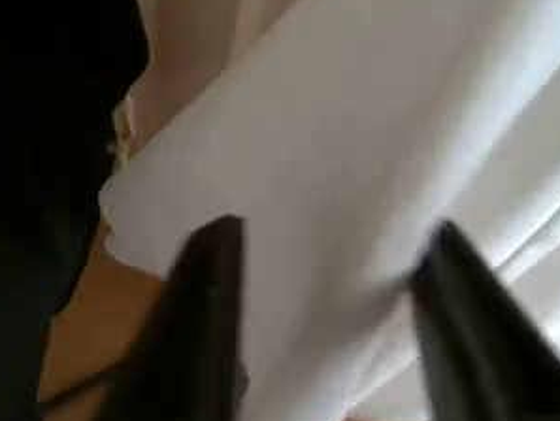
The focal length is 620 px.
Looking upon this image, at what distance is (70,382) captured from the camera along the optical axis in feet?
3.65

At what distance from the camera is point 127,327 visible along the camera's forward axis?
3.850 feet

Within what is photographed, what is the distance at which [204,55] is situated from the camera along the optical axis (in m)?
1.08

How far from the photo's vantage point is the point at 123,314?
119.5 centimetres
